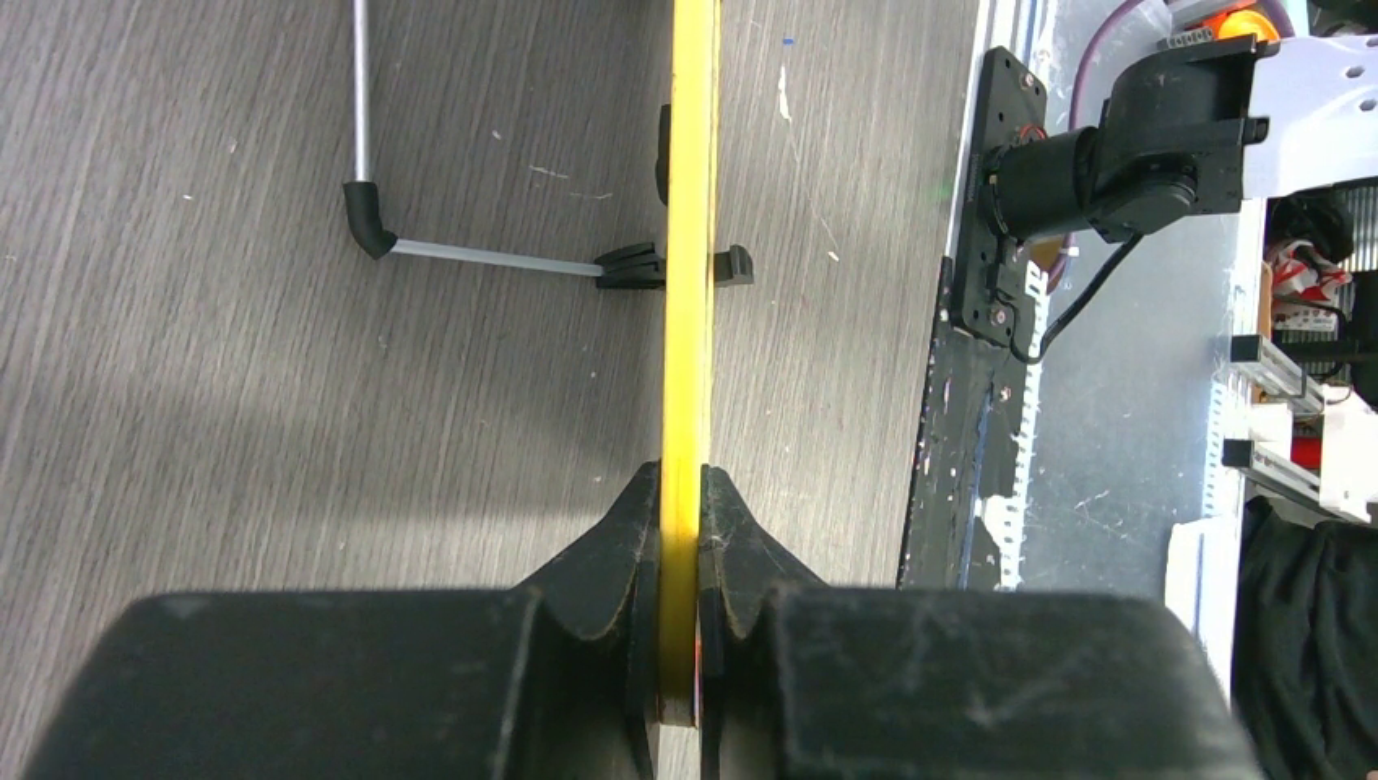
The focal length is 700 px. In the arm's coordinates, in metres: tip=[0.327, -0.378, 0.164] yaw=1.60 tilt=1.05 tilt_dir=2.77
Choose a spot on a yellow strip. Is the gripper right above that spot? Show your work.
Yellow strip: pixel (691, 350)
Spot straight below the gripper: (468, 459)
Error right in the image ~ -0.025 m, after correcting for the viewing angle (in raw pixels, the point is right of the landing spot)
Error up in the image ~ 0.022 m
Image right, in the arm's axes = (cos(yaw), sin(yaw)) = (cos(1.60), sin(1.60)) = (-0.029, 1.000)
Image up, in the arm's axes = (-sin(yaw), cos(yaw)) = (-1.000, -0.029)
Move = error right * image right + error up * image up = -0.025 * (-0.029, 1.000) + 0.022 * (-1.000, -0.029) = (-0.021, -0.026) m
Target = tip + move = (0.327, -0.378) + (-0.021, -0.026) = (0.306, -0.404) m
Distance to move = sqrt((-0.021)**2 + (-0.026)**2) = 0.033 m
Lined up (within 0.02 m)? 0.033 >= 0.02, so no
